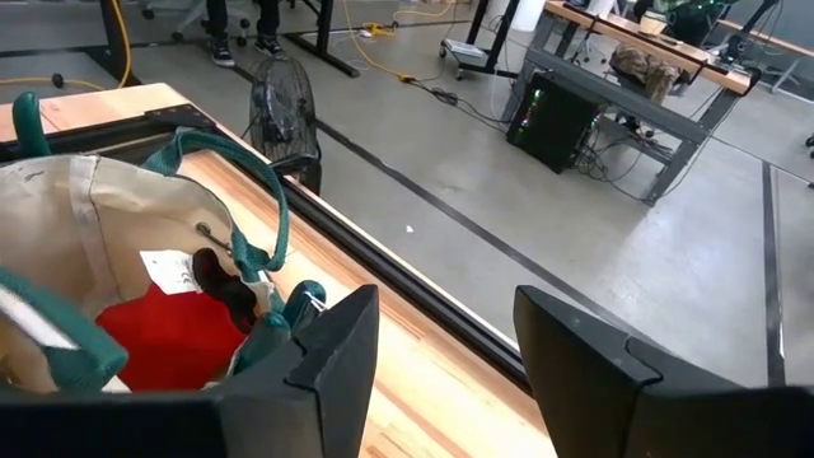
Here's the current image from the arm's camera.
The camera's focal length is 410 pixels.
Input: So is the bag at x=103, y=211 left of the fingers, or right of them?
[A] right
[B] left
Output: [B] left
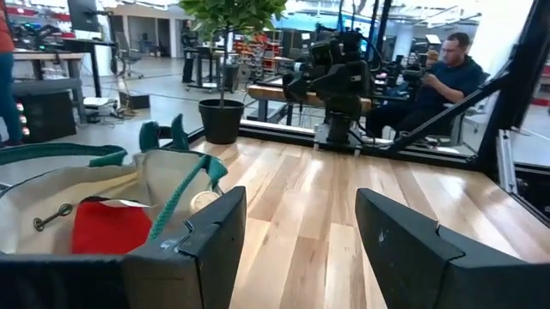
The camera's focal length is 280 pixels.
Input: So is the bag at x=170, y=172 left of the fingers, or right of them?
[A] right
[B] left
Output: [B] left
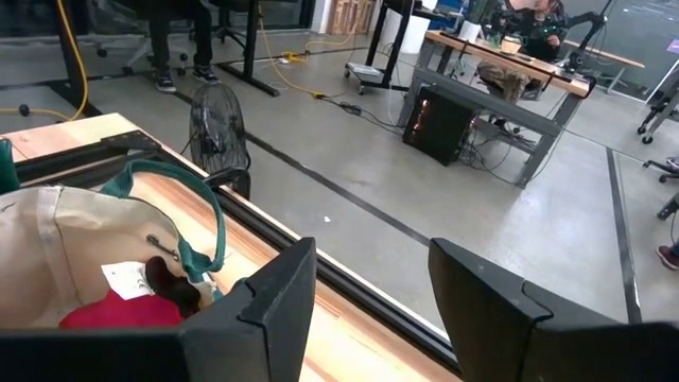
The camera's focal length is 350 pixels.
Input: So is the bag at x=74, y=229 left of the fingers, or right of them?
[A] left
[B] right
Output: [A] left
